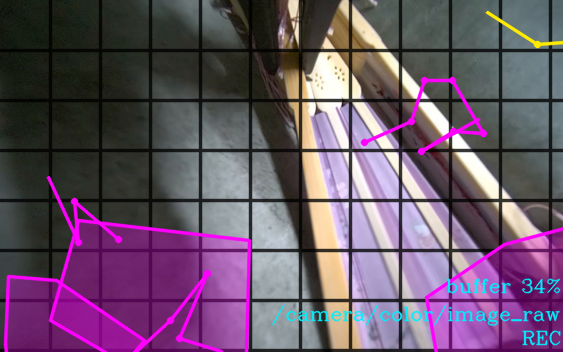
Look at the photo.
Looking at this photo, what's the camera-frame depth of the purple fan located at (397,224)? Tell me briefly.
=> It's about 0.089 meters away.
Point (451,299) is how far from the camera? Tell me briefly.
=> The depth is 0.073 meters.
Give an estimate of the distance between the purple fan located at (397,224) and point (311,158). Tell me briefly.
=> My estimate is 0.048 meters.
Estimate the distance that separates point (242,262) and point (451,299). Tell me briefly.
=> Roughly 0.078 meters in a straight line.
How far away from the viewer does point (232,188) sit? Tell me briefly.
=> It's 0.074 meters away.
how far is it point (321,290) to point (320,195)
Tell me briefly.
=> They're about 0.030 meters apart.
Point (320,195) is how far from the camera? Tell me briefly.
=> It's about 0.076 meters away.
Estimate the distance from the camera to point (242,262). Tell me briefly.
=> Point (242,262) sits about 0.061 meters away.
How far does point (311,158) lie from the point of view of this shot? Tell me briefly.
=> Around 0.082 meters.
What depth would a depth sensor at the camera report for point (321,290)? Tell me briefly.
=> Looks like 0.067 meters.
